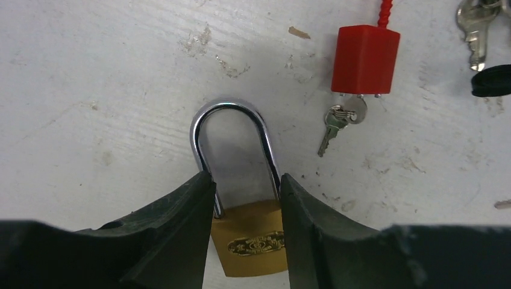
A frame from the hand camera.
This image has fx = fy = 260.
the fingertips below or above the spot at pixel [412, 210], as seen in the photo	Above.
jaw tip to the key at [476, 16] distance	15.1 centimeters.
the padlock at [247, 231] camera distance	15.9 centimeters.
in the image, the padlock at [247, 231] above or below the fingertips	Below.
